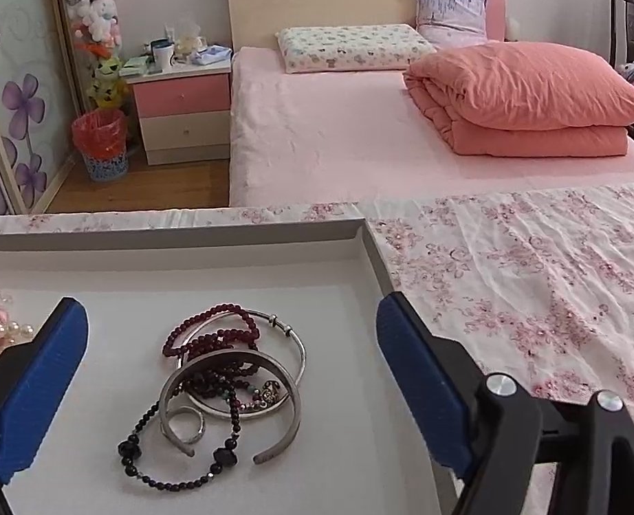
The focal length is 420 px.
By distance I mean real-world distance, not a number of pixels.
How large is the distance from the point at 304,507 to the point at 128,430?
0.310 ft

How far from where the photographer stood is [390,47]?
156.4 cm

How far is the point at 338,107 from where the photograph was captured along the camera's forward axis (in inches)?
51.74

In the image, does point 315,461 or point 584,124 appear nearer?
point 315,461

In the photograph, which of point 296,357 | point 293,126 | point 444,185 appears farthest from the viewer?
point 293,126

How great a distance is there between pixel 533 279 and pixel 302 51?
1508 mm

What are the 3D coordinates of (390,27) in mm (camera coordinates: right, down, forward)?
(391, -1055, 1776)

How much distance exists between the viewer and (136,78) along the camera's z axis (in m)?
1.606

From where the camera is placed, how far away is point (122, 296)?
25.7cm

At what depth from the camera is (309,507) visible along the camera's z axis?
6.59 inches

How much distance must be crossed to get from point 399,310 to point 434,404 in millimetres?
29

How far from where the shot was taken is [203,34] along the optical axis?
6.058 ft

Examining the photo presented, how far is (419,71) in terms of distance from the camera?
1.290 m

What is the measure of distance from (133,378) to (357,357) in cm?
12.3

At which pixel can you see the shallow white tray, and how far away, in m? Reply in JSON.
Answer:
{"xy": [375, 262], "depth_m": 0.258}

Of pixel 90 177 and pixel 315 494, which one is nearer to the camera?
pixel 315 494

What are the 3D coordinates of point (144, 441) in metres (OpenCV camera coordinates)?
(-0.079, 0.095, 0.185)

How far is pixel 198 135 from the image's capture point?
1.818 m
